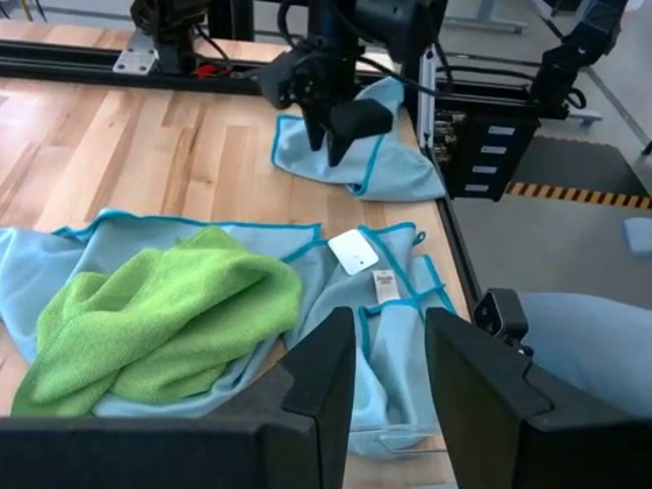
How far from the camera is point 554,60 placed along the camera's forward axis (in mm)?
676

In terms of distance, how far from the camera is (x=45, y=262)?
412 millimetres

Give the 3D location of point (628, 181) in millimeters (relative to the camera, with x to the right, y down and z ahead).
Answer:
(1463, -306, 2034)

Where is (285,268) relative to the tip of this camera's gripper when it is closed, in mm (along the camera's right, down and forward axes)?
(-49, -1, 252)

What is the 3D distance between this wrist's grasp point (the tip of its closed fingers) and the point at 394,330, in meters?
0.259

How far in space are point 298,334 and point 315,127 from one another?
282 mm

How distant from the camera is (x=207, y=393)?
354 millimetres

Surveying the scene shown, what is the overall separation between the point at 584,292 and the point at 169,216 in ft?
5.146

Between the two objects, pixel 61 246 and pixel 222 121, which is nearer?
pixel 61 246

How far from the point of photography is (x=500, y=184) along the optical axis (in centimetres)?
81.0

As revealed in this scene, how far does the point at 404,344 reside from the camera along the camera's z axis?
0.347 meters

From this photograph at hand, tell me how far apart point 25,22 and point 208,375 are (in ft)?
2.374

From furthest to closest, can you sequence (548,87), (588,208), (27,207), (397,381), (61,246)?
(588,208) → (548,87) → (27,207) → (61,246) → (397,381)

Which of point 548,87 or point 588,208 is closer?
point 548,87

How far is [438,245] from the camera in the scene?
506 mm

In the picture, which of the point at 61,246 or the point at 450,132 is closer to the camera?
the point at 61,246

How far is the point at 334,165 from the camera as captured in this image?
0.543m

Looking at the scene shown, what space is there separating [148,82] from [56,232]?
313mm

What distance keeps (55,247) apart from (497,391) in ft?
1.498

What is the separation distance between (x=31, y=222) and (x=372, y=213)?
370 mm

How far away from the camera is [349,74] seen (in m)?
0.486

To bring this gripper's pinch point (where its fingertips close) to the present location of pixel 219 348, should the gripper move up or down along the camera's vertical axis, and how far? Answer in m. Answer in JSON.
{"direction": "down", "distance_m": 0.061}

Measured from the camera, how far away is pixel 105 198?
0.508 meters

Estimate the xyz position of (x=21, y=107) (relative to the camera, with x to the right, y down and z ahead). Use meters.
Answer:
(-0.404, -0.181, 0.605)

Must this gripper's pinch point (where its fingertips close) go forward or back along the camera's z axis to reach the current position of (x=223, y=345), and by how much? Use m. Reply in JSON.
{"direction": "forward", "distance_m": 0.237}

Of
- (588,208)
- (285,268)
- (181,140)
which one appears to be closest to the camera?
(285,268)

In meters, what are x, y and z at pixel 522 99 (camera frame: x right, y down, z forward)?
(0.334, -0.246, 0.730)
